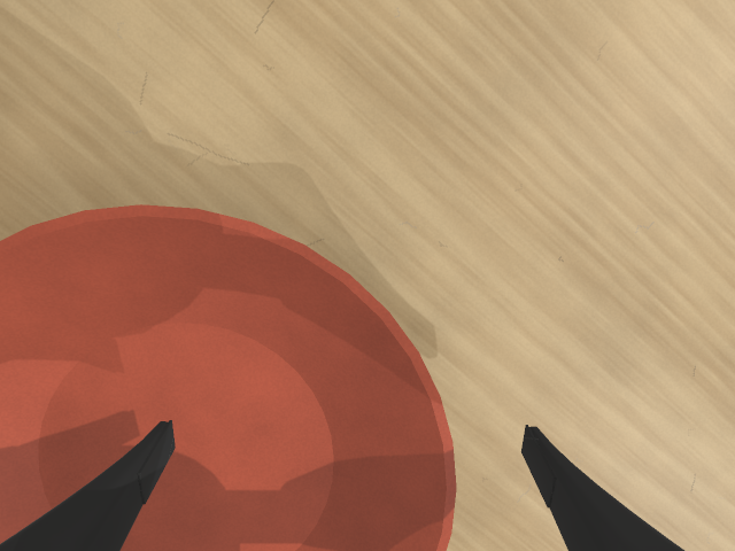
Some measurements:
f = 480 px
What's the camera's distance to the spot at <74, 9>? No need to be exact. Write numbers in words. fourteen centimetres
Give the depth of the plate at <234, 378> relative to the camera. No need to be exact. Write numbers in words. sixteen centimetres
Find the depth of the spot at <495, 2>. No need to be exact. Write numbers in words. fifteen centimetres
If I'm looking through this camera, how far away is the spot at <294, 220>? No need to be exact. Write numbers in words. fifteen centimetres
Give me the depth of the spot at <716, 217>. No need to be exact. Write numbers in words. sixteen centimetres
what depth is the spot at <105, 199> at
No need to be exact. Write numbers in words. fifteen centimetres
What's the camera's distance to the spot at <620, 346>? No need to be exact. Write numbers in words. sixteen centimetres
